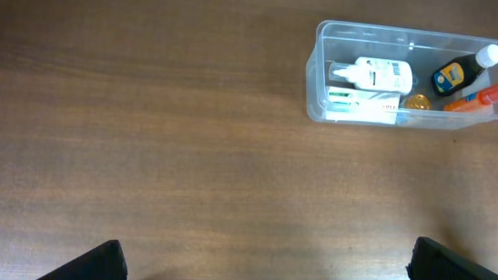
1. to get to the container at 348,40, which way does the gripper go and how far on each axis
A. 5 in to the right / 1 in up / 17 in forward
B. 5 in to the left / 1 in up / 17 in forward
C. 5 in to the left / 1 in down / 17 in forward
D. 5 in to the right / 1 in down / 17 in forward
A
